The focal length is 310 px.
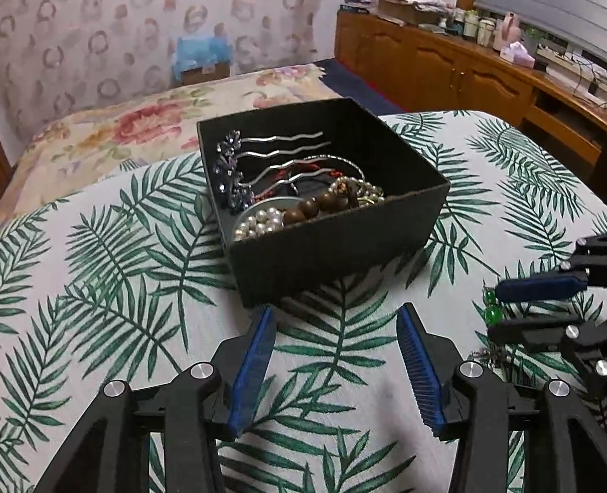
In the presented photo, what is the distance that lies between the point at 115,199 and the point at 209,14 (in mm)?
1889

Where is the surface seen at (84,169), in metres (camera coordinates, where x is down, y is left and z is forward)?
(-0.222, 0.677, 0.747)

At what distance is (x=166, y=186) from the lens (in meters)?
0.242

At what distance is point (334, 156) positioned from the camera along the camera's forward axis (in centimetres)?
25.5

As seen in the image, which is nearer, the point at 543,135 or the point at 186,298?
the point at 186,298

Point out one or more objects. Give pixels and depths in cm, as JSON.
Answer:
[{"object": "bed", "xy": [147, 124], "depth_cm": 92.3}]

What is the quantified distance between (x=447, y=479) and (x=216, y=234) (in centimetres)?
20.2

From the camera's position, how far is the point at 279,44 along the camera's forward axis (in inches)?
68.56

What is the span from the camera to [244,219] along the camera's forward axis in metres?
0.199

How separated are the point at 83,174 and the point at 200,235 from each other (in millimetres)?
815

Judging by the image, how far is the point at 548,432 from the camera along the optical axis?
4.6 centimetres

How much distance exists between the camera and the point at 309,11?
164.5 centimetres

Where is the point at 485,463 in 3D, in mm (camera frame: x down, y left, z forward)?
(45, -35, 43)

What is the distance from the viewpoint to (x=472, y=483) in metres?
0.039

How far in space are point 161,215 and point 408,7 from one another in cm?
174.0

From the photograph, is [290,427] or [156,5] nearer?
[290,427]

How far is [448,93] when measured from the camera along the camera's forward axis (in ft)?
4.119

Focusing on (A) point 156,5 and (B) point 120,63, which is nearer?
(A) point 156,5
